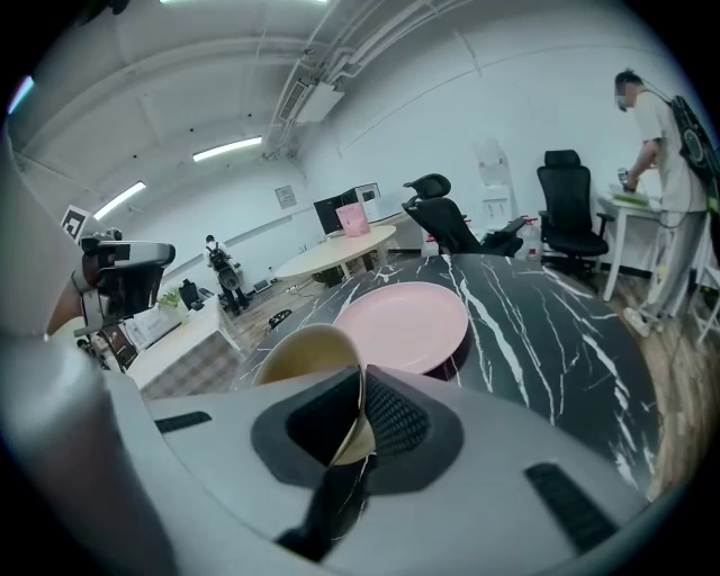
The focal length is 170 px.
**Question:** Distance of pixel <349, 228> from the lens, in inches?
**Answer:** Depth: 53.8 inches.

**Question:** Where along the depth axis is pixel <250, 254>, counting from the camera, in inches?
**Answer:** That's 151.5 inches.

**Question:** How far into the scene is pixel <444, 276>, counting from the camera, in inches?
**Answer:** About 16.9 inches from the camera.

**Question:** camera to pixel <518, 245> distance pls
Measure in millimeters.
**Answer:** That's 923 millimeters.

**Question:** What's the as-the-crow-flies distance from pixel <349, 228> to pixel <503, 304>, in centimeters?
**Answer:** I get 126.5 centimeters.

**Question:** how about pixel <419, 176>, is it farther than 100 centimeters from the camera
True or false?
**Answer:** True

